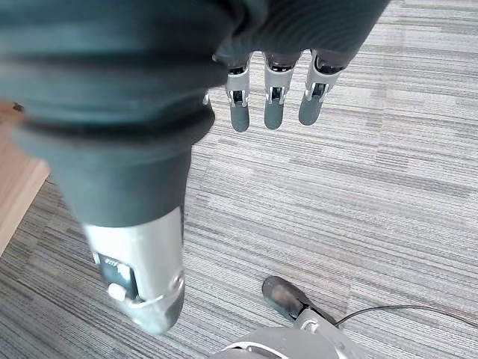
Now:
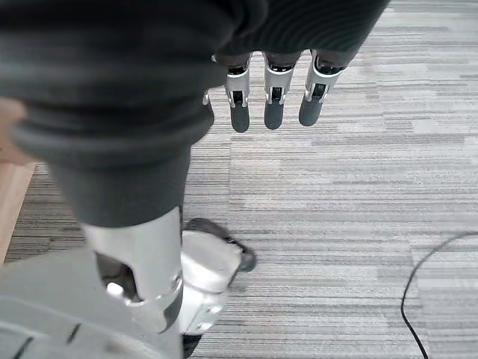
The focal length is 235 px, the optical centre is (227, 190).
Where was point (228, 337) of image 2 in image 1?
hidden
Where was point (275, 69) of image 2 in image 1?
on the gripper
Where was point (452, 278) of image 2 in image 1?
[386, 340]
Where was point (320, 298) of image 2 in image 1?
[240, 307]
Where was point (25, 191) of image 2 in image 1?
hidden
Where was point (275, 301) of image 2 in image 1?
[202, 295]
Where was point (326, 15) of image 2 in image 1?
on the gripper
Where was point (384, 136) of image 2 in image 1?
[369, 170]
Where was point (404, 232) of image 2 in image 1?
[349, 274]
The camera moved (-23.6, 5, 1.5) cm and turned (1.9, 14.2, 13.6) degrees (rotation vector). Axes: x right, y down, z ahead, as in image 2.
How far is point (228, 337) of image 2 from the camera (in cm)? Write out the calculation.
Match in image 1: hidden, so can't triangulate
Depth by eye ≈ 50.3 cm
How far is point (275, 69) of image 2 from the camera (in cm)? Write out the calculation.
Match in image 1: it moves with the camera, so can't triangulate
Depth by eye ≈ 14.4 cm
